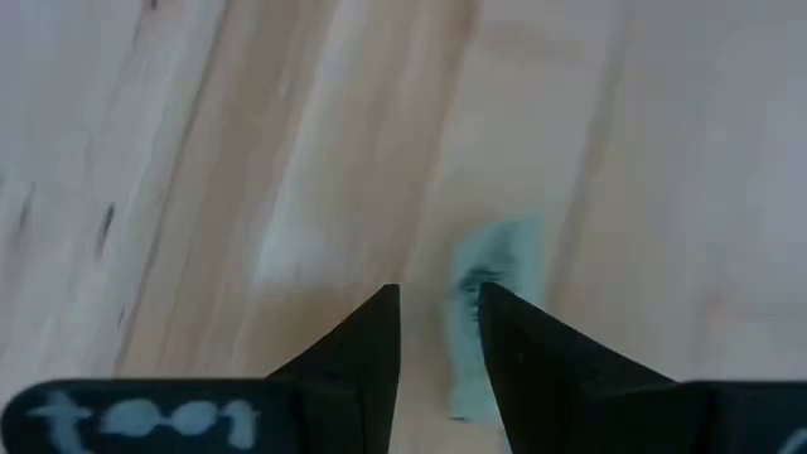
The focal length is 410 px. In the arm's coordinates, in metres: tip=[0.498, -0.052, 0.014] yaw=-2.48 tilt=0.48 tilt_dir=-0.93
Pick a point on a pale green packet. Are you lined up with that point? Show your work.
Pale green packet: at (497, 256)
Spot straight below the gripper: (439, 300)
Gap right in the picture ≈ 0.018 m
Gap up in the picture ≈ 0.013 m
Picture right, in the arm's axes = (cos(yaw), sin(yaw)) = (cos(-2.48), sin(-2.48)) = (-0.789, -0.614)
Picture up, in the arm's axes = (-sin(yaw), cos(yaw)) = (0.614, -0.789)
Move = gap right × picture right + gap up × picture up = 0.018 × (-0.789, -0.614) + 0.013 × (0.614, -0.789) = (-0.006, -0.021) m
Goal = tip + move = (0.498, -0.052) + (-0.006, -0.021) = (0.492, -0.073) m
Distance to move = √((-0.006)² + (-0.021)²) = 0.022 m
Lined up (within 0.02 m)? 0.022 ≥ 0.02, so no
